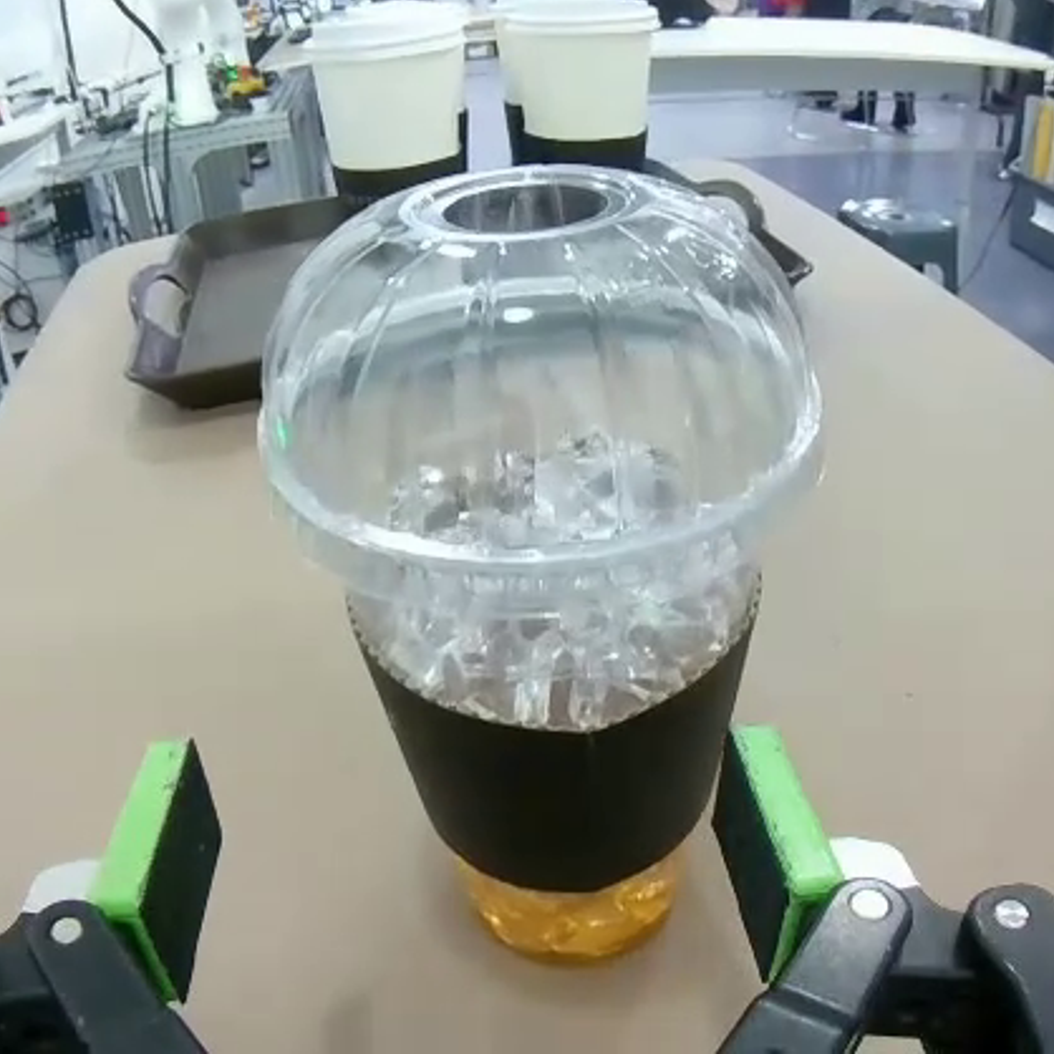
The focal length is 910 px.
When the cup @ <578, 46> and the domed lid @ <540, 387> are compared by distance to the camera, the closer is the domed lid.
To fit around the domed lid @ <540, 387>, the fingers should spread 0.08 m.
